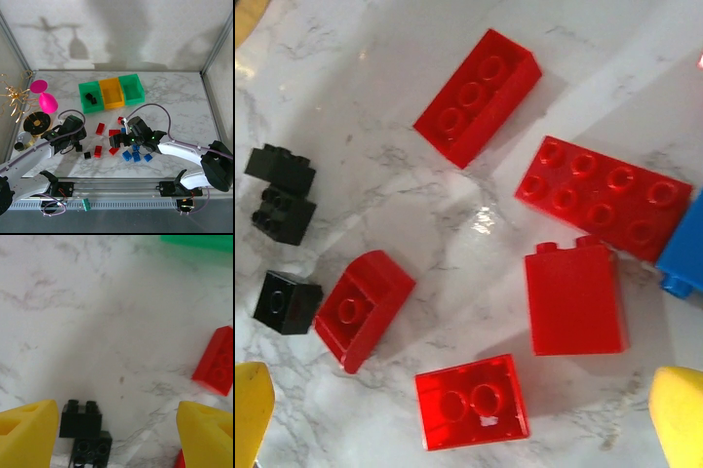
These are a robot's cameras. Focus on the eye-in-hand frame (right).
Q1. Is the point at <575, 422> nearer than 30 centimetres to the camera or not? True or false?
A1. true

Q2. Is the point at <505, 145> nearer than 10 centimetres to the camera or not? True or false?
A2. false

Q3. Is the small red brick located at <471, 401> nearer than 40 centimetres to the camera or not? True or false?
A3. true

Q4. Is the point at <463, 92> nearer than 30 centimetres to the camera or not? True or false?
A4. true

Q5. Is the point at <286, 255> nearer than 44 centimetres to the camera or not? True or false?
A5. true

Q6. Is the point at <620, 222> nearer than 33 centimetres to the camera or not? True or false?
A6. true

